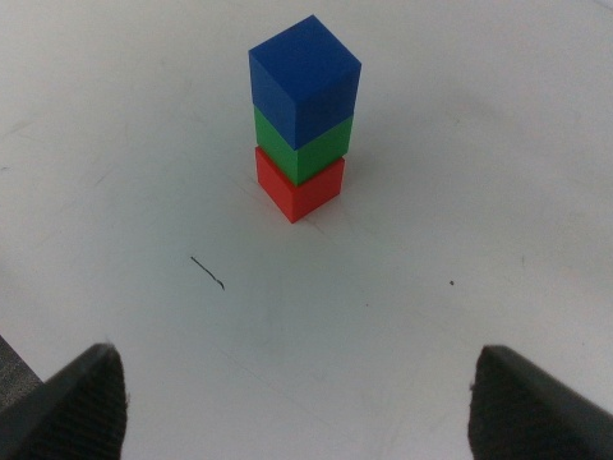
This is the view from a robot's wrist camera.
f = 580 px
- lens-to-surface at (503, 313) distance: 44.0 cm
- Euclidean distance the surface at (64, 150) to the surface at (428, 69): 33.6 cm
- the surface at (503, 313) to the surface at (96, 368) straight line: 38.9 cm
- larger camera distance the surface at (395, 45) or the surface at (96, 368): the surface at (395, 45)
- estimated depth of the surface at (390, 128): 51.3 cm
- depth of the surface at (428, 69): 54.6 cm
